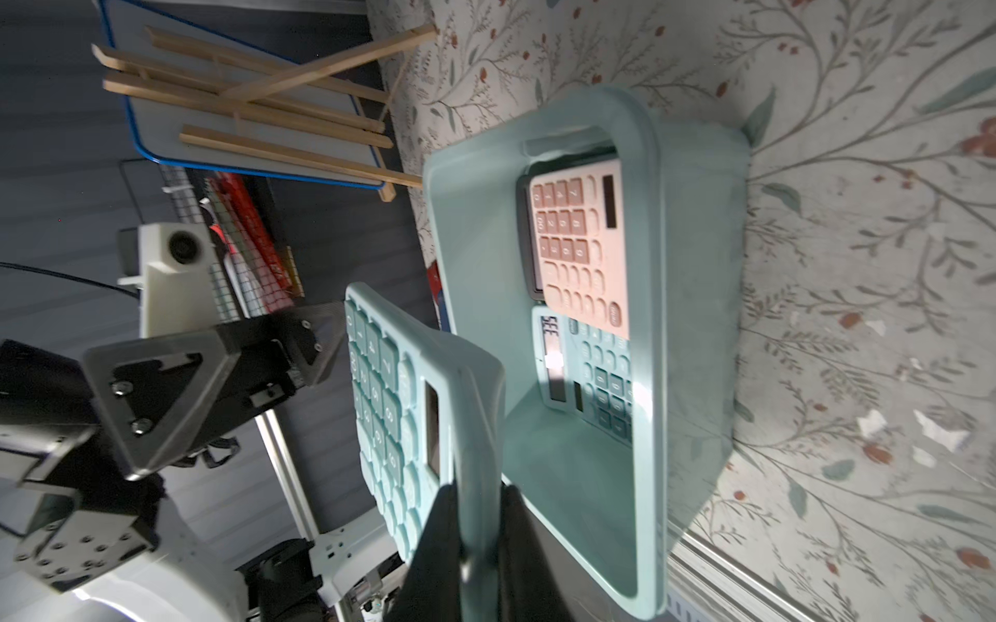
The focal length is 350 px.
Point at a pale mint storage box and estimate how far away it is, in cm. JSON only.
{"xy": [607, 493], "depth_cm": 30.1}
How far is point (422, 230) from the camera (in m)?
0.728
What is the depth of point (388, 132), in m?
0.683
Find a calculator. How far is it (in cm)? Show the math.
Pixel: (576, 197)
Endpoints: (574, 167), (582, 321)
Size in the image = sqrt((582 - 574)^2 + (321 - 167)^2) = 154 px
Actual size: about 11.7 cm
Depth = focal length * actual size / size in the image = 350 * 11.7 / 154 = 26.6 cm
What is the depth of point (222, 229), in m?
0.461
